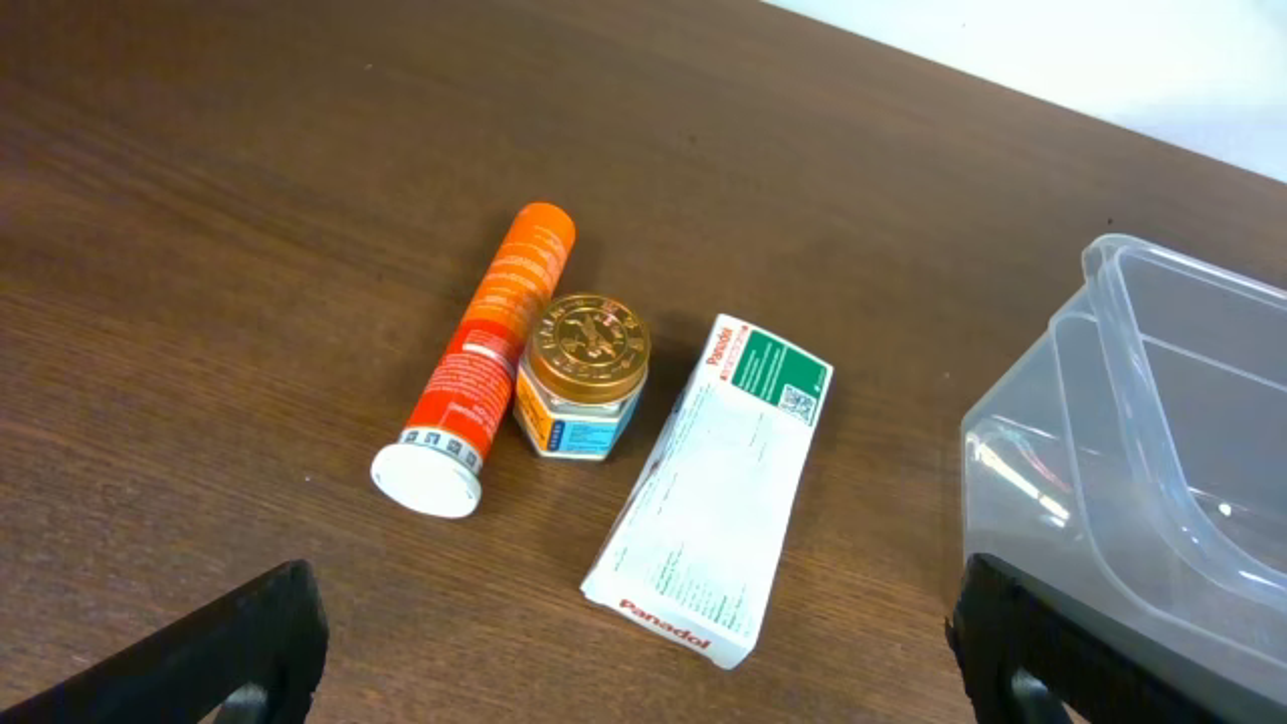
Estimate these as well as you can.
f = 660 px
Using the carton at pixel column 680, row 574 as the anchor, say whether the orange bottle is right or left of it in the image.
left
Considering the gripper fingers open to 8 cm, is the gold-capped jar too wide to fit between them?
No.
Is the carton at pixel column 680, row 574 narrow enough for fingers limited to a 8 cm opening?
Yes.
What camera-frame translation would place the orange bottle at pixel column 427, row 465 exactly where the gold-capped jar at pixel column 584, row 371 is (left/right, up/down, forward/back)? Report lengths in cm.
4.7 right, then 2.8 up, then 0.7 forward
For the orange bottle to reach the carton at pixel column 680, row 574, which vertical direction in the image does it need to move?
down
